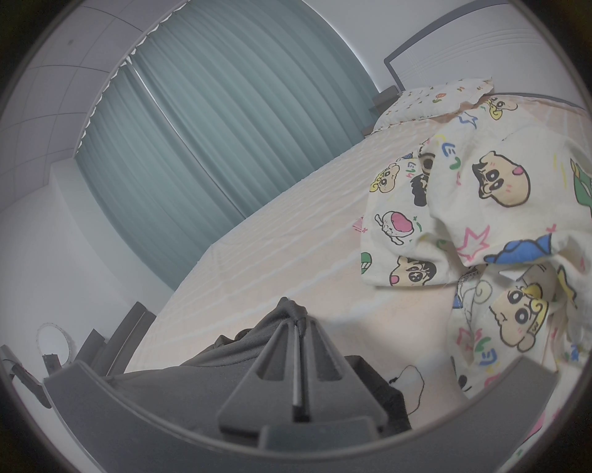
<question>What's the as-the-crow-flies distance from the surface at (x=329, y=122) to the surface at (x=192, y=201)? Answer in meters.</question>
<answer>1.427 meters</answer>
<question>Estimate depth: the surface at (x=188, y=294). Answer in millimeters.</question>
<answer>Close to 572 millimeters.</answer>
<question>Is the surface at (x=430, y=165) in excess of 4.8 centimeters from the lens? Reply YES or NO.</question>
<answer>YES.</answer>
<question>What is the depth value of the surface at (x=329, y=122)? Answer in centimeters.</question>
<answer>I'd say 115.2 centimeters.</answer>
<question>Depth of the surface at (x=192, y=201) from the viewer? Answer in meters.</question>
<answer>1.343 meters, roughly.</answer>
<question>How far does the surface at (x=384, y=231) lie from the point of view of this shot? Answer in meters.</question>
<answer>The depth is 0.158 meters.</answer>
